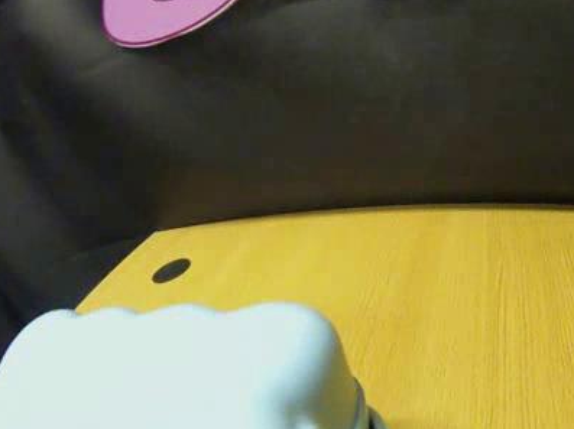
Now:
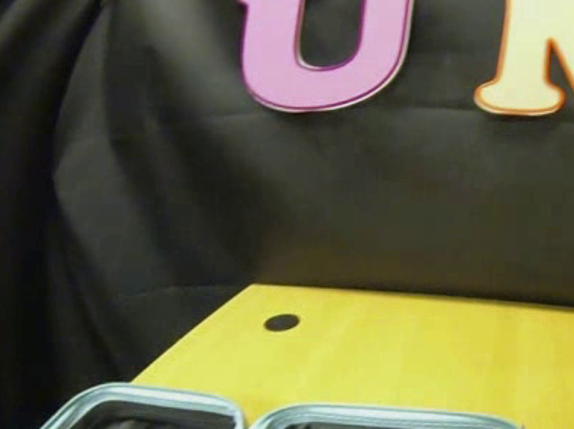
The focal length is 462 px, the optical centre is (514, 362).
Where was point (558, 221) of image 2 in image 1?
[491, 103]
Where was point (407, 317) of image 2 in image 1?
[319, 245]
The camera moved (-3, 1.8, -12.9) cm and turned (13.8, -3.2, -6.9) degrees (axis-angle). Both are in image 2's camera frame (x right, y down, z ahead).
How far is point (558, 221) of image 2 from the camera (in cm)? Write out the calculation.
In image 1: (491, 103)
Lens distortion: too large to triangulate
Depth ~ 63.4 cm
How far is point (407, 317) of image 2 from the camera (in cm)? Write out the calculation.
In image 1: (319, 245)
Lens distortion: too large to triangulate
Depth ~ 65.6 cm
